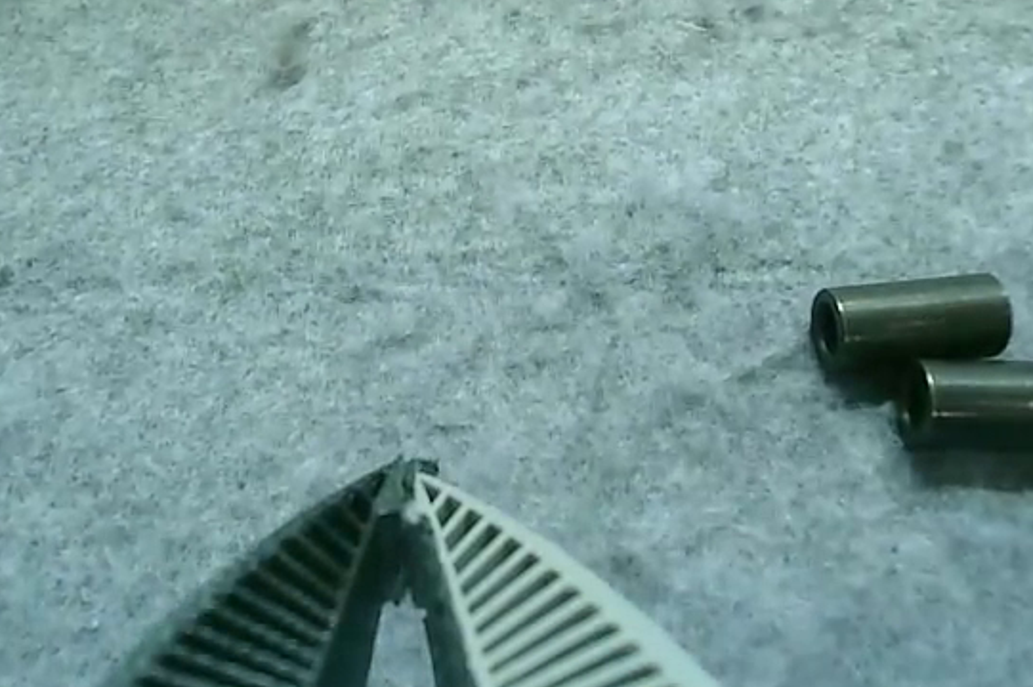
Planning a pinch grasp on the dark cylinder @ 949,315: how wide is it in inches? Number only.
0.6
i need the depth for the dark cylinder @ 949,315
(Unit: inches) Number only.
7.0
